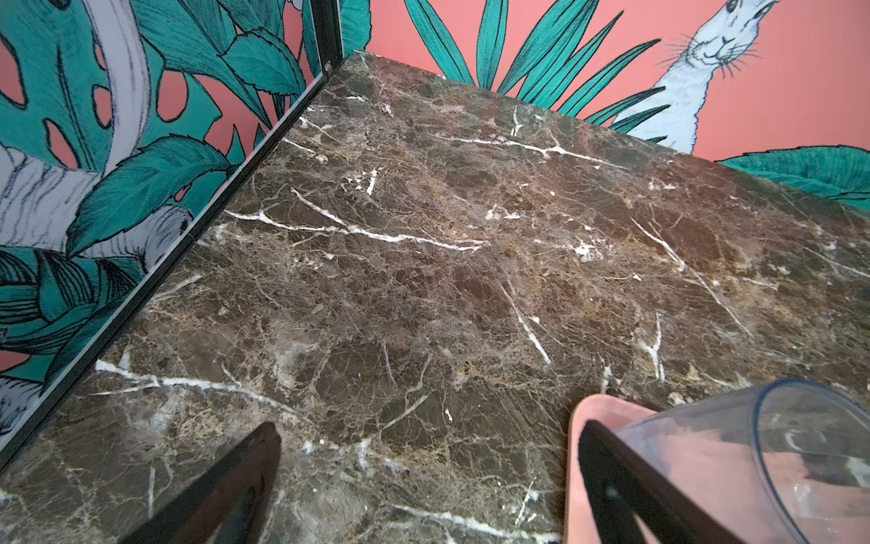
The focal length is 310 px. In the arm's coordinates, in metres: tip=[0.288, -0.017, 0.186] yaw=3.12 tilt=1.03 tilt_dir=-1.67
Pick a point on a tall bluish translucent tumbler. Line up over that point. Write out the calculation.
Tall bluish translucent tumbler: pixel (741, 439)
Where the gripper would land: (392, 457)
Offset right in the image ≈ 0.157 m
Offset up in the image ≈ 0.002 m
Image right, in the arm's axes = (cos(yaw), sin(yaw)) = (cos(3.12), sin(3.12)) = (-1.000, 0.022)
Image up, in the arm's axes = (-sin(yaw), cos(yaw)) = (-0.022, -1.000)
Move = offset right × image right + offset up × image up = 0.157 × (-1.000, 0.022) + 0.002 × (-0.022, -1.000) = (-0.157, 0.001) m
Goal = tip + move = (0.288, -0.017) + (-0.157, 0.001) = (0.131, -0.016) m
Distance to move = √((-0.157)² + 0.001²) = 0.157 m
Lined up before moving (within 0.02 m)? 0.157 ≥ 0.02, so no
